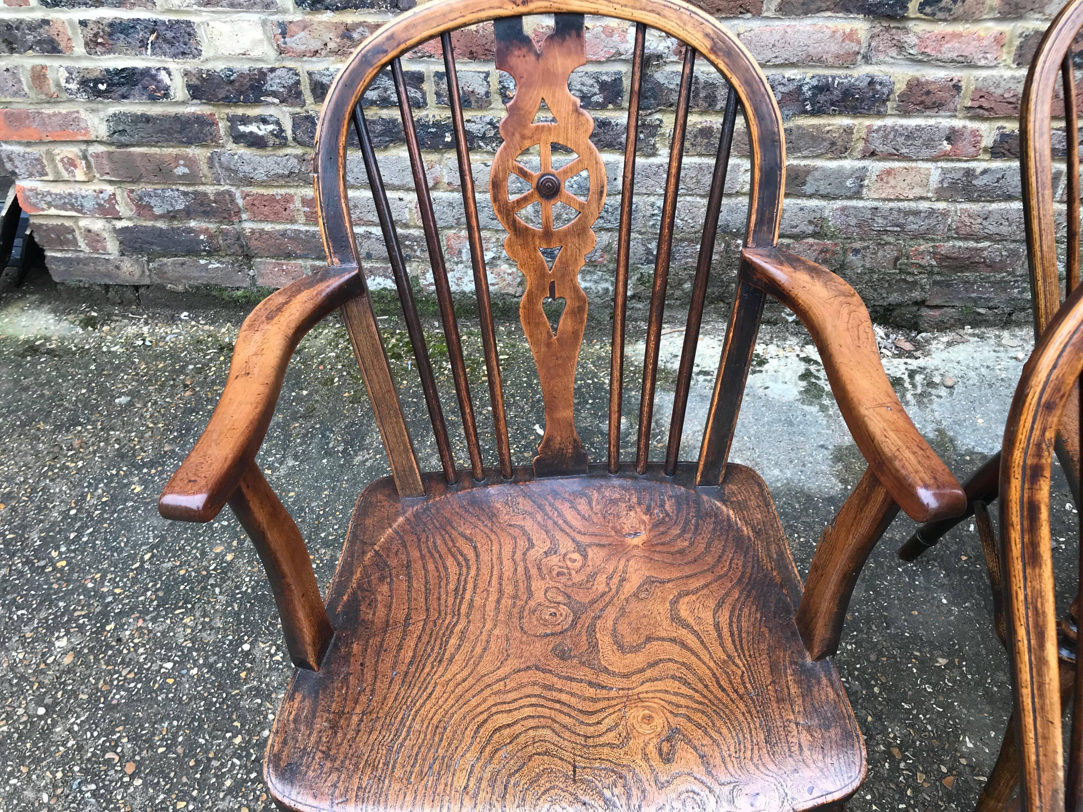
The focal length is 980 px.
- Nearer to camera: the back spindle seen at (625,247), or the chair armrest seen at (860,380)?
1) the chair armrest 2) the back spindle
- 1
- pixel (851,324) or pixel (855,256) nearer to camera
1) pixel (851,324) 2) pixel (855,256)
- 1
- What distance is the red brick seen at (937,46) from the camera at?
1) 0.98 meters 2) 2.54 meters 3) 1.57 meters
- 3
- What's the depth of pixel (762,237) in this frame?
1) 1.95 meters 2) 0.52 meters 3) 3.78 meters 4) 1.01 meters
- 4
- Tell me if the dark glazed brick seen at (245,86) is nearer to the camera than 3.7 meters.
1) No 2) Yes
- 2
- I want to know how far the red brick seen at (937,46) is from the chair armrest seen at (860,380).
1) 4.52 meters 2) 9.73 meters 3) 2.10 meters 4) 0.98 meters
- 4
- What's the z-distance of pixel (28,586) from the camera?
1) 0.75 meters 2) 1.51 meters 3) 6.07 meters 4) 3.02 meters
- 2
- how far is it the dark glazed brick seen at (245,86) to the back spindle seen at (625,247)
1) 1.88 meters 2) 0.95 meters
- 2
